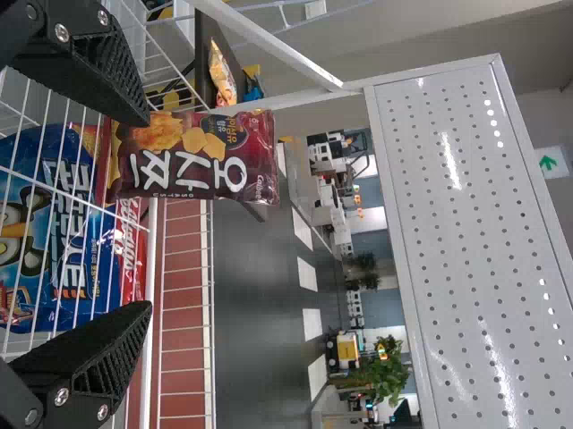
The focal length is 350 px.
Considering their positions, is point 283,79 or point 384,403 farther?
point 384,403

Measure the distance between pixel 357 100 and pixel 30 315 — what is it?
7.210 ft

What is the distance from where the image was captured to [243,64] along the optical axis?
209.6 cm

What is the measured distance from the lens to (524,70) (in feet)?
6.850

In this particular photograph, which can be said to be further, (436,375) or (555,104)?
(555,104)

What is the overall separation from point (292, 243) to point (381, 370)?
3.216 metres

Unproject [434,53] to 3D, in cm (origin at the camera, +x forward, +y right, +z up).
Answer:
(196.7, 80.9, 89.9)

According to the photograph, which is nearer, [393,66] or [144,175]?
[144,175]

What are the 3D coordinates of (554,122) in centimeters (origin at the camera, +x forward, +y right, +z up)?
(222.8, 168.4, 57.4)

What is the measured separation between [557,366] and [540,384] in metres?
0.026

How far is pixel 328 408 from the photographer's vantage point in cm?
581.5

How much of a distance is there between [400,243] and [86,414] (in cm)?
39.2

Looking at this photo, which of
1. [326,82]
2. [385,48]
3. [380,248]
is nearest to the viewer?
[326,82]

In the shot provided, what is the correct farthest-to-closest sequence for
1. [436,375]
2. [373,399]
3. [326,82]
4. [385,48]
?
[373,399] > [385,48] > [326,82] > [436,375]

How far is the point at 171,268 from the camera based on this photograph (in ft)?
1.777

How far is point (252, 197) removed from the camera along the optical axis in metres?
0.505

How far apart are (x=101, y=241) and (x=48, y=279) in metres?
0.073

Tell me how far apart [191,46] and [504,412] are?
217.3 centimetres

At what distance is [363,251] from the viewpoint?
29.223ft

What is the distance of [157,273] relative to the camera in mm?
533

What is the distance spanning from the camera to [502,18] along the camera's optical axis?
174.7 centimetres

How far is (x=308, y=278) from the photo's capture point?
659.4cm

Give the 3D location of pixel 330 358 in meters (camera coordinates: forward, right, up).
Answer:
(6.924, 0.792, -2.896)
